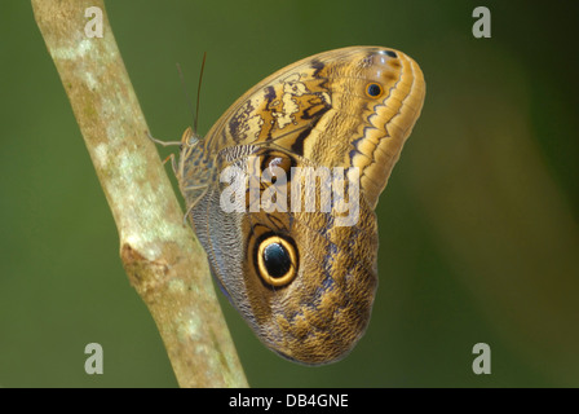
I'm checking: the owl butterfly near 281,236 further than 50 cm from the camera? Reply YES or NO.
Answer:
NO.
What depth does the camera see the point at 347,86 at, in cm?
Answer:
About 30.9 cm.
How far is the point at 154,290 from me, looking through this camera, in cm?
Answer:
About 26.9 cm.
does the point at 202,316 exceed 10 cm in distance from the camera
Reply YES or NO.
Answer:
YES.
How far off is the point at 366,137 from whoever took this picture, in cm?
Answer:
About 30.7 cm.
